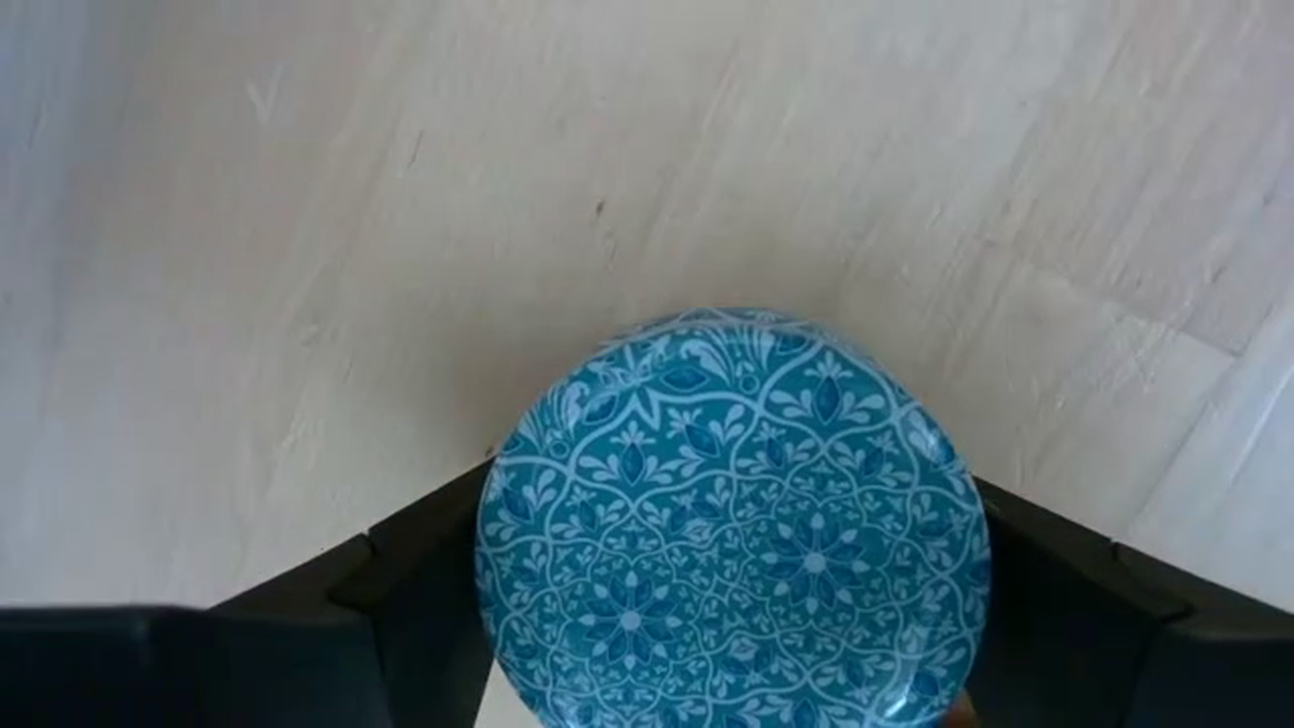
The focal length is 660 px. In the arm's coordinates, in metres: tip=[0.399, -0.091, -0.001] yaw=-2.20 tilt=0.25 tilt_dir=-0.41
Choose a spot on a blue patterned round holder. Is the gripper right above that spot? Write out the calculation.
Blue patterned round holder: pixel (734, 534)
Where the gripper would land: (713, 485)
Offset right in the image ≈ 0.001 m
Offset up in the image ≈ 0.005 m, ignoring height (the point only appears below the landing spot because of the viewpoint)
Image right, in the arm's axes = (cos(yaw), sin(yaw)) = (cos(-2.20), sin(-2.20)) = (-0.589, -0.808)
Image up, in the arm's axes = (-sin(yaw), cos(yaw)) = (0.808, -0.589)
Move = offset right * image right + offset up * image up = 0.001 * (-0.589, -0.808) + 0.005 * (0.808, -0.589) = (0.003, -0.004) m
New position = tip + move = (0.399, -0.091) + (0.003, -0.004) = (0.402, -0.095) m
Length of the move = sqrt(0.003^2 + (-0.004)^2) = 0.005 m
Lined up (within 0.02 m)? 0.005 < 0.02, so yes
